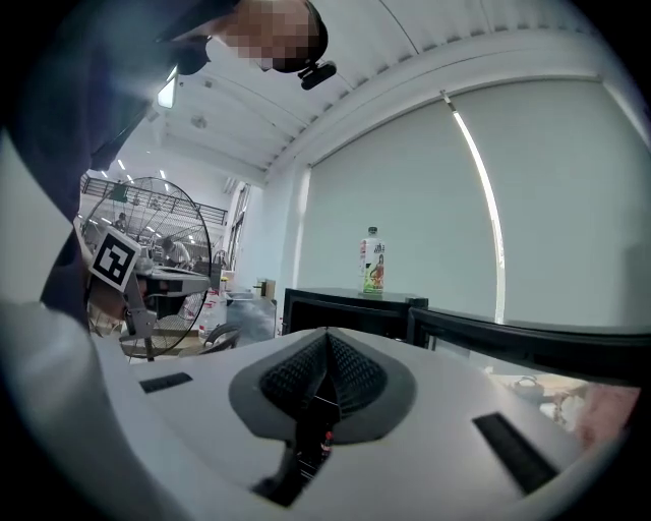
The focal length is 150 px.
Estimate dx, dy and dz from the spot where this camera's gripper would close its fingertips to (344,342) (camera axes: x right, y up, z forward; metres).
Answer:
(0.017, -0.001, -0.019)

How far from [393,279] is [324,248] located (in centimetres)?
76.7

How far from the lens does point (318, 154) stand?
1.794 m

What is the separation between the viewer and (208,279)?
218 millimetres

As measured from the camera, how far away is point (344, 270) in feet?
4.382

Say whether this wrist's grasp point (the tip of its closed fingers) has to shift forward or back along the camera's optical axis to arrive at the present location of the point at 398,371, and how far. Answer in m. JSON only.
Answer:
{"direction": "back", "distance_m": 0.049}

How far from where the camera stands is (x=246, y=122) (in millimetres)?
1513

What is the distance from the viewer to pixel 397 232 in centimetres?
104.9

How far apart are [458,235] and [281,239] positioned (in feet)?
5.675

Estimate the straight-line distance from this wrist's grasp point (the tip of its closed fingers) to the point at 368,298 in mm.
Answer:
267

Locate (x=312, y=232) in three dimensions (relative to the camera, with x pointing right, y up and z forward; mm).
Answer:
(-176, 265, 1749)

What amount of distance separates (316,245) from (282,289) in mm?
633

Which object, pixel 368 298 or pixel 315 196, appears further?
pixel 315 196

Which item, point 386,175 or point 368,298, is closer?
point 368,298

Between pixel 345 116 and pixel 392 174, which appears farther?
pixel 345 116

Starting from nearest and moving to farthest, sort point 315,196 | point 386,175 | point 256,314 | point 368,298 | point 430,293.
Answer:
point 368,298, point 430,293, point 386,175, point 256,314, point 315,196

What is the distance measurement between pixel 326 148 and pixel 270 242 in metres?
1.451

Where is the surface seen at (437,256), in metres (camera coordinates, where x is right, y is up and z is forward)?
(0.681, -0.010, 0.828)

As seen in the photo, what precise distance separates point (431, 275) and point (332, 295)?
0.780 meters

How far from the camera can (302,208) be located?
6.499 ft

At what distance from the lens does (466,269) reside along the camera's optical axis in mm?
697

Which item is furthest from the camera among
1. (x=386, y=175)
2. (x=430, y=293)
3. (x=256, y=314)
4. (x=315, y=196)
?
(x=315, y=196)

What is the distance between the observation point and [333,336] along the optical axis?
96 millimetres

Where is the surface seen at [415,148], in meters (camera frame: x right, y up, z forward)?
(0.712, 0.875, 0.992)

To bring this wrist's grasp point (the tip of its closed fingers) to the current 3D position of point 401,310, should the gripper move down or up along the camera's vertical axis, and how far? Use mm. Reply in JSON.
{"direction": "down", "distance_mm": 64}

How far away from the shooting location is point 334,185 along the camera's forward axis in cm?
163.4

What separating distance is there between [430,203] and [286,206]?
162.4cm
